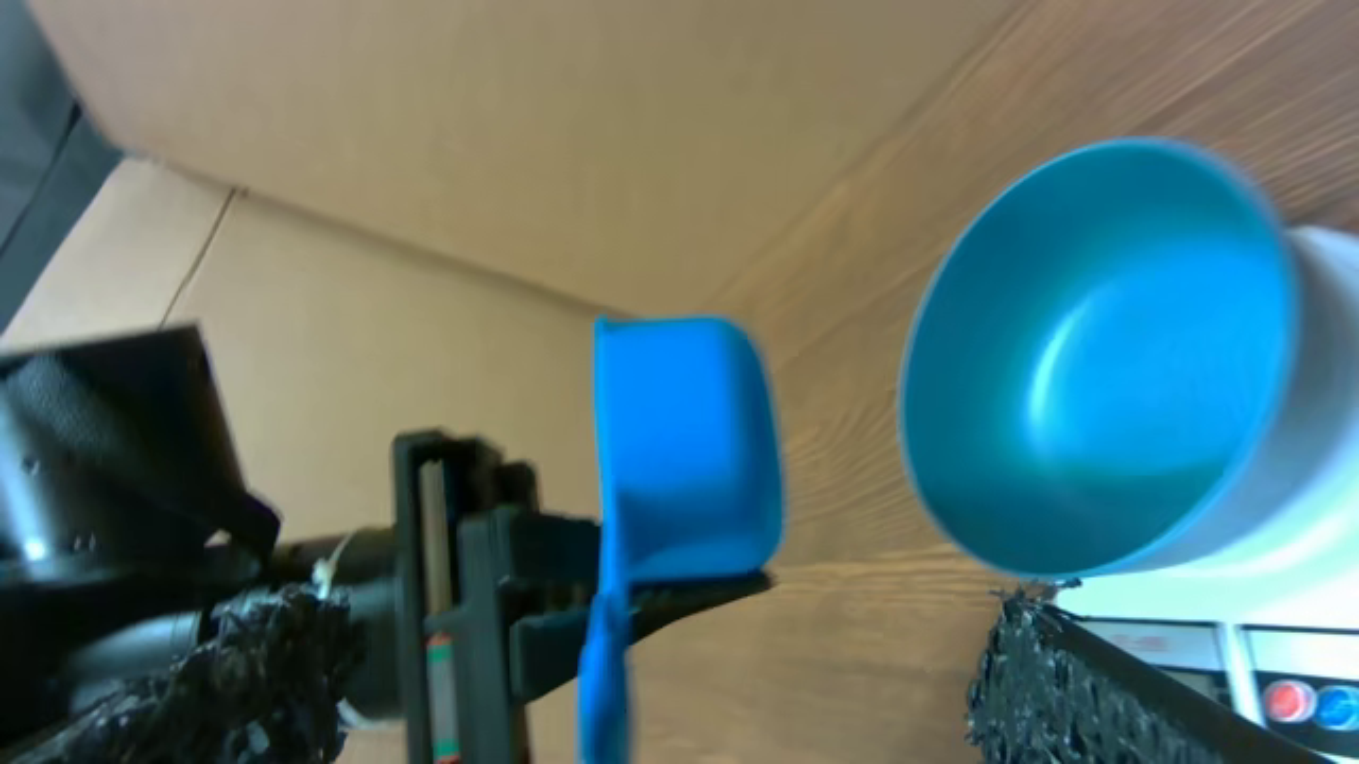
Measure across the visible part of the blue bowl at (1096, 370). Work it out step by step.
True size ≈ 15.9 cm
Opposite edges: (995, 565), (1202, 152)
Size in the image = √((1202 − 995)² + (565 − 152)²) = 462 px
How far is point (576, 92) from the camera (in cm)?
60.9
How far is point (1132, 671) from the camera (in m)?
0.070
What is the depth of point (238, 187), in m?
0.800
